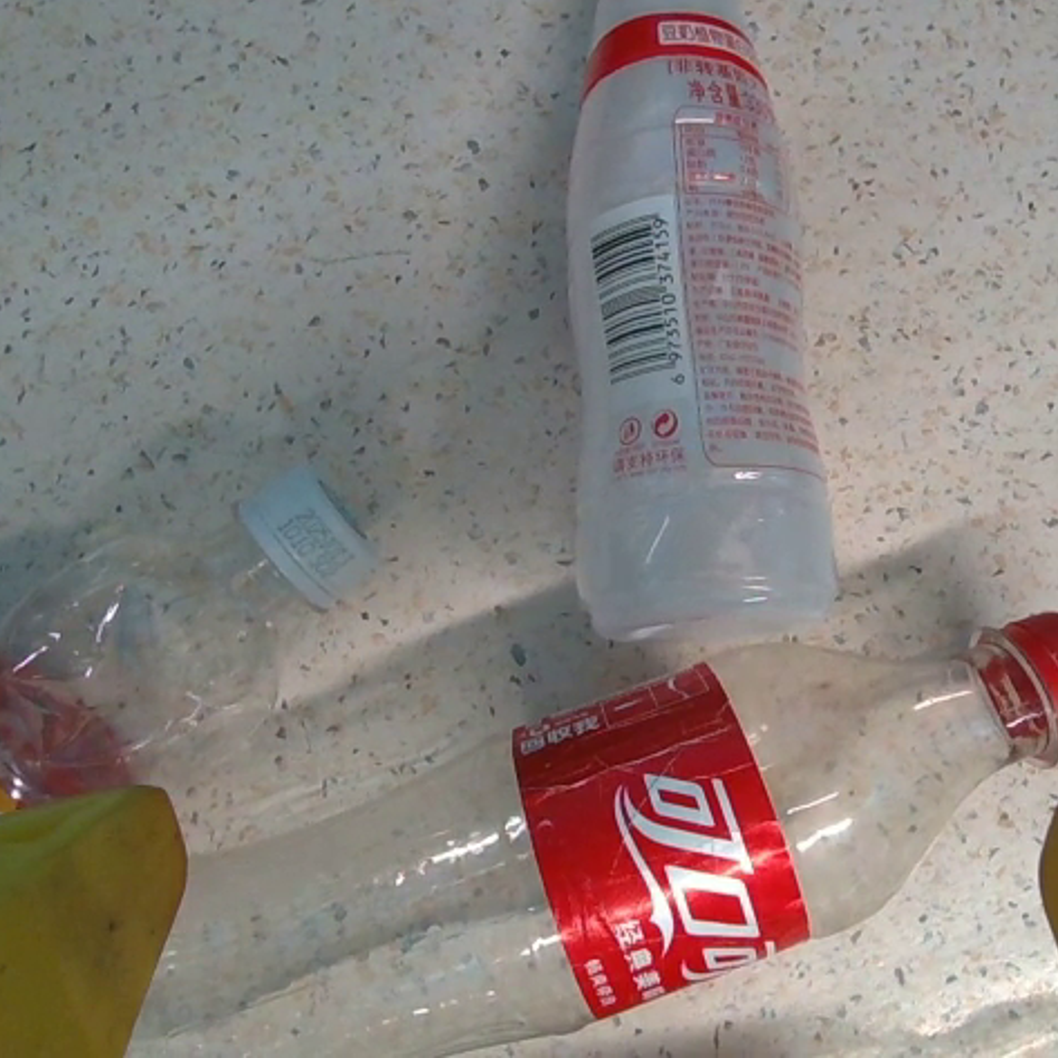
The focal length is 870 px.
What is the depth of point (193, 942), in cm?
21.7
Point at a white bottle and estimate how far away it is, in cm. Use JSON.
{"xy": [703, 511], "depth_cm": 17.0}
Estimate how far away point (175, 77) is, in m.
0.246
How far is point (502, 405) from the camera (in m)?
0.234
